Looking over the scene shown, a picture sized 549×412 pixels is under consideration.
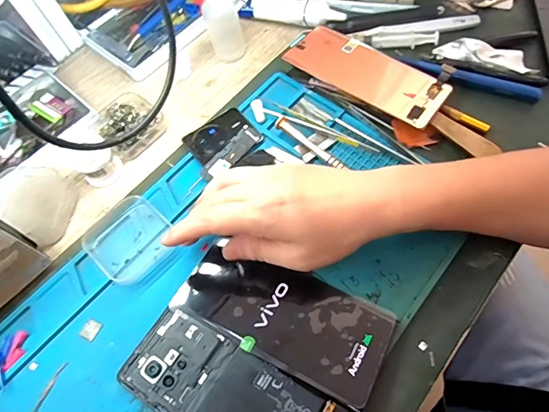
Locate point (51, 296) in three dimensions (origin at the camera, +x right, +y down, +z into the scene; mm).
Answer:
(-181, 74, 347)

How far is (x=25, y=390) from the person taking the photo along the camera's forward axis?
12.55 inches

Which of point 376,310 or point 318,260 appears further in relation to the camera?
point 376,310

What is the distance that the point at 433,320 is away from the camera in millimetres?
305

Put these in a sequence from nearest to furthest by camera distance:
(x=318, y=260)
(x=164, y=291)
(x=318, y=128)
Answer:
(x=318, y=260) < (x=164, y=291) < (x=318, y=128)

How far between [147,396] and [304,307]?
12.8 cm

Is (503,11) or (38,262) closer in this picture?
(38,262)

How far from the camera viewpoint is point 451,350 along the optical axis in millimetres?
294

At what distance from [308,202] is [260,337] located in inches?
4.31

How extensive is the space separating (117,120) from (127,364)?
22.9cm

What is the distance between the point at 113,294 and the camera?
1.122 ft

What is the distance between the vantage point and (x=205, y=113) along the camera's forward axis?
42.6 cm

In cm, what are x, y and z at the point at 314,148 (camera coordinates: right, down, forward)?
(3.8, -5.4, 37.5)

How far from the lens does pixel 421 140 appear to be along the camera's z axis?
373mm

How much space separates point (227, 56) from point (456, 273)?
0.326m

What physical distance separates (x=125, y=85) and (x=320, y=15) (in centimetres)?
22.7

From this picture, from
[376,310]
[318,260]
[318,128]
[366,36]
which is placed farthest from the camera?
[366,36]

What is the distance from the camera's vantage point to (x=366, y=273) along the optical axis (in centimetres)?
32.7

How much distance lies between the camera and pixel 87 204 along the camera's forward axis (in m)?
0.393

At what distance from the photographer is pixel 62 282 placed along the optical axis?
352 millimetres

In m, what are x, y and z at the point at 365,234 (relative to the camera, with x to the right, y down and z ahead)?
(0.063, 0.020, 0.278)

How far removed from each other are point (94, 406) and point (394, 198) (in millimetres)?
265

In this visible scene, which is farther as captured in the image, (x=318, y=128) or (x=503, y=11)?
(x=503, y=11)
